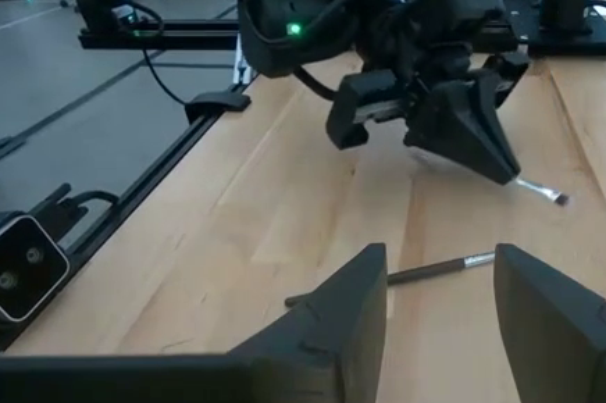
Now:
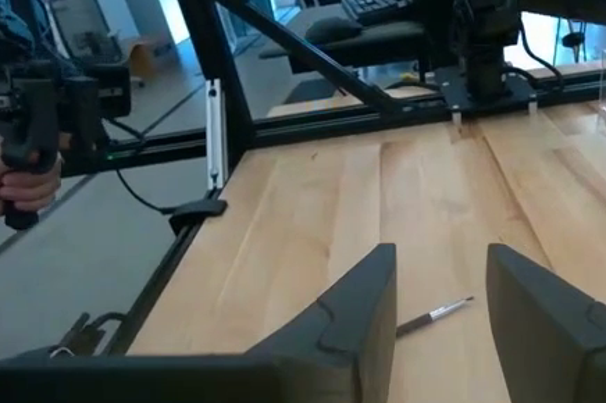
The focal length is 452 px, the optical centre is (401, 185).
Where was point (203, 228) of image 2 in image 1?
[219, 122]
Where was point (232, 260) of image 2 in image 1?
[245, 159]
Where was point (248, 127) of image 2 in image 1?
hidden
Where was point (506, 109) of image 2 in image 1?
[581, 50]
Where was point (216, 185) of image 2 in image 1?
[242, 80]
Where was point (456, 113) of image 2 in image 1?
[523, 44]
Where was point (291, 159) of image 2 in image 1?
[328, 66]
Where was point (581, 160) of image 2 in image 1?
out of view
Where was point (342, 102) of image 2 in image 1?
hidden
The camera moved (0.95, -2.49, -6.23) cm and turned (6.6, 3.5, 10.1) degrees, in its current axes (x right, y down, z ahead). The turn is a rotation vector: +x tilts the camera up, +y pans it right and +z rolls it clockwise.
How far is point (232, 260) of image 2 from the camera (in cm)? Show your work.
Same point in image 1: (245, 159)
Lens distortion: small
With the camera's turn undone = (245, 159) rotated by (-6.6, -3.5, -10.1) degrees = (215, 242)
Parallax in y = 242 − 260 = -18 px
Pixels from centre = 242 − 185 = 57 px
Depth = (focal length × move down − pixels from centre × move ahead) ÷ parallax = (452 × (-2.49) − 57 × (-6.23)) ÷ (-18) = (-1125.48 − (-355.11)) ÷ (-18) = -770.37 ÷ (-18) = 42.8 cm
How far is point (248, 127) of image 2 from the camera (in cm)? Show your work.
Same point in image 1: hidden, so can't triangulate
Depth ≈ 63.8 cm
